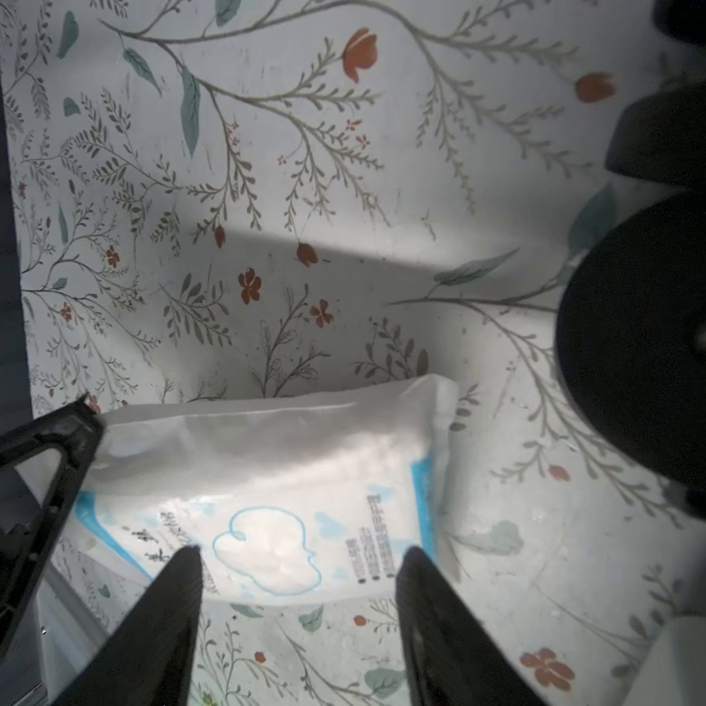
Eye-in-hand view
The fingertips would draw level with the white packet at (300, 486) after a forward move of 0.03 metres.
